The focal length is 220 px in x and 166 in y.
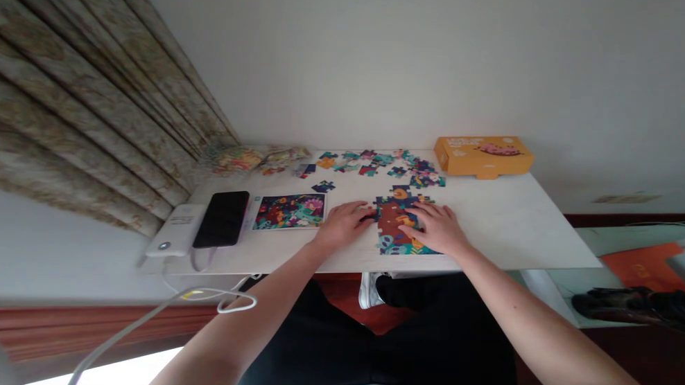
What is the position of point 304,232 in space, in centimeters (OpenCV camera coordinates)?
(-8.2, 11.8, 49.2)

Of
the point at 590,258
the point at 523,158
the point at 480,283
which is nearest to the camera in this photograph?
the point at 480,283

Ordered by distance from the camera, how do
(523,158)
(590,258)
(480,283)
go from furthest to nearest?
(523,158), (590,258), (480,283)

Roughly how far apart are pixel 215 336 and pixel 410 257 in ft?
1.07

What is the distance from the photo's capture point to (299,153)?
62.9 cm

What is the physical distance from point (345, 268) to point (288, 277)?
103 mm

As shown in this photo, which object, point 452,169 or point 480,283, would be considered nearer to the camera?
point 480,283

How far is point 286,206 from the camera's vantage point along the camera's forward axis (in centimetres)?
53.5

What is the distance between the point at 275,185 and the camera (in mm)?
589

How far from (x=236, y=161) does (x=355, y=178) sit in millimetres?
313

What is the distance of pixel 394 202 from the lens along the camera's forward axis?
51.5cm

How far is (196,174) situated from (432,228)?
22.48 inches

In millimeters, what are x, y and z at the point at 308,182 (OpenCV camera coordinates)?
(-86, -36, 587)

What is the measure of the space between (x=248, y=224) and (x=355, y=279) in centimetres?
68.8

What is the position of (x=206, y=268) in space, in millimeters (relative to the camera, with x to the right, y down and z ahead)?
(-248, 187, 431)

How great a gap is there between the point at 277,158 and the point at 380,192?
0.32 metres

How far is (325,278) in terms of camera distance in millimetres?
1008

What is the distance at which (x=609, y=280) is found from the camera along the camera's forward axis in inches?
21.94

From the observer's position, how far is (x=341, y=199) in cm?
53.8

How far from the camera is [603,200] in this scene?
971 mm

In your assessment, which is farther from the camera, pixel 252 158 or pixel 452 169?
pixel 252 158

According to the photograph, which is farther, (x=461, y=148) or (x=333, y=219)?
(x=461, y=148)

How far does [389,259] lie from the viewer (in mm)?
421
